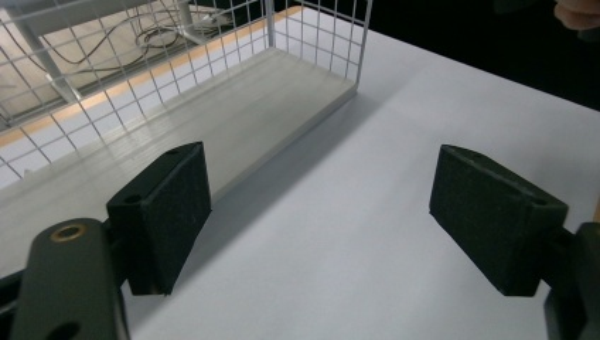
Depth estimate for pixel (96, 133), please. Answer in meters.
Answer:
About 0.341m.
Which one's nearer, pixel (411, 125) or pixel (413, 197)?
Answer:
That would be pixel (413, 197).
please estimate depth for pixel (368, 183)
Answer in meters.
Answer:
Maybe 0.304m.
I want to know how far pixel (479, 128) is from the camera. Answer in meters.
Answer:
I'd say 0.361m.
